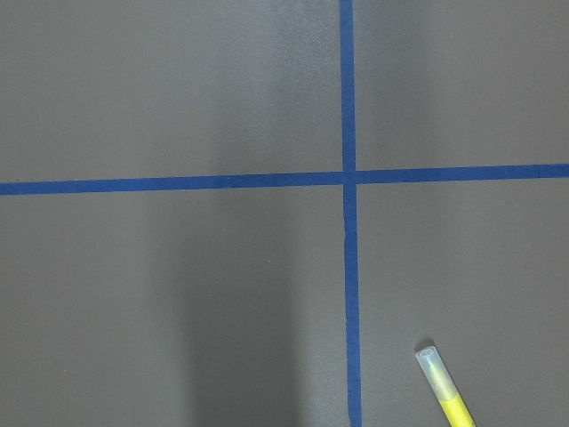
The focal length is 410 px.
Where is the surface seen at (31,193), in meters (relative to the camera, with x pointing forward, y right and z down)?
(0.335, -0.207, -0.015)

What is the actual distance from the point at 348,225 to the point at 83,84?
240 mm

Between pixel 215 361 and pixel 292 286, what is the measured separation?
0.085m

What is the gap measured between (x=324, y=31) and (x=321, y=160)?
9.8 centimetres

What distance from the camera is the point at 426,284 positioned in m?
0.305

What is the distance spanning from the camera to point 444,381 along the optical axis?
0.964 feet

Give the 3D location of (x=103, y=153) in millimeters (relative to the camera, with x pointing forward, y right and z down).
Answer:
(329, -145, -47)

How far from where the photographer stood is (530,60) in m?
0.298

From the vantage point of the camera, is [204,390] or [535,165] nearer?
[535,165]

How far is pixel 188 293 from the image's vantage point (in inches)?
12.69

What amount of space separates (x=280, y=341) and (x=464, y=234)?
6.28 inches

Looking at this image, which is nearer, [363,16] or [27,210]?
[363,16]

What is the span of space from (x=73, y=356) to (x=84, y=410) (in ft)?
0.146

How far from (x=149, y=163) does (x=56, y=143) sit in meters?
0.081

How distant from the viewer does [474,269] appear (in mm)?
302

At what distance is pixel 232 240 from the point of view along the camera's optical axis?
1.047 feet

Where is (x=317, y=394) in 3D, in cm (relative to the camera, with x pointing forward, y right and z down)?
(31.2, 2.5, 13.9)

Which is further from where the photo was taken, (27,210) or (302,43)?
(27,210)

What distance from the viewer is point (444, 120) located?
304 mm

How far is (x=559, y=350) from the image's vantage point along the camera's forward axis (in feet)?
0.970

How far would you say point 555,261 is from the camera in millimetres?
296
